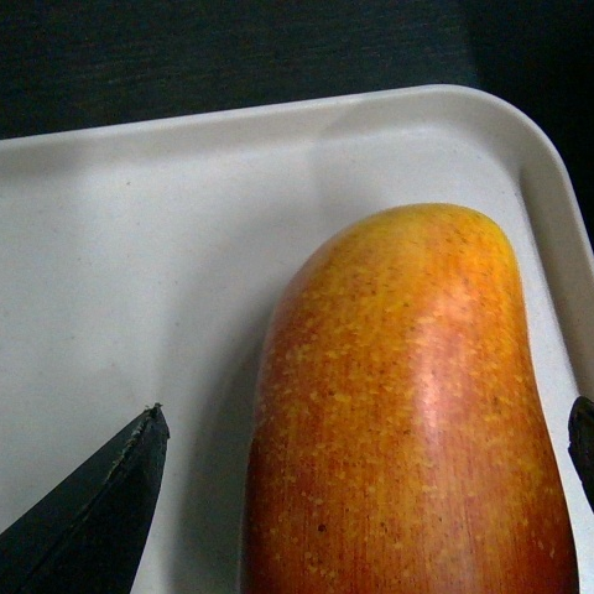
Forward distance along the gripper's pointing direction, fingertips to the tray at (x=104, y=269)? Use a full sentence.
The approach depth from the fingertips to the tray at (x=104, y=269) is about 4.7 cm.
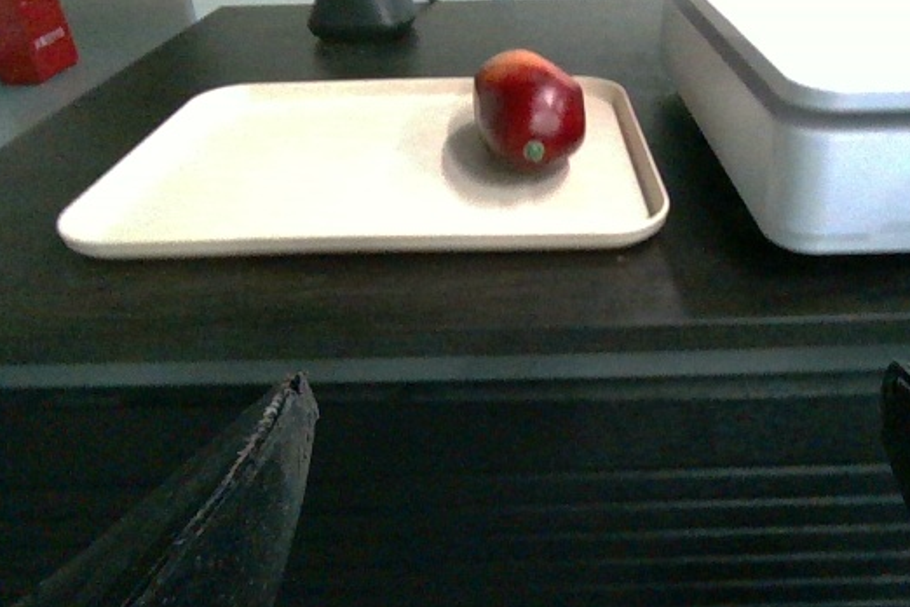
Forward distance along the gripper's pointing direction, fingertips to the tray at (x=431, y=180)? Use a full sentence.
The approach depth from the fingertips to the tray at (x=431, y=180) is about 28.9 cm.
